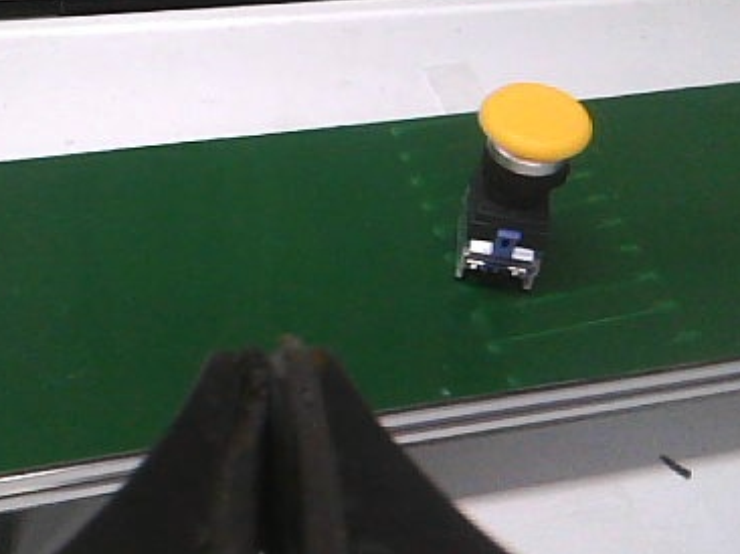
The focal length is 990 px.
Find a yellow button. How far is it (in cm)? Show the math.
Location: (536, 122)
Edges: (488, 98), (585, 147)
Size in the image = sqrt((585 - 488)^2 + (147 - 98)^2) = 109 px
True size: about 3.9 cm
Distance = focal length * true size / size in the image = 990 * 3.9 / 109 = 35.4 cm
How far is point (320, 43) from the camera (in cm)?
60.8
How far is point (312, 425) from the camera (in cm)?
9.6
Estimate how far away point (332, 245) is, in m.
0.397
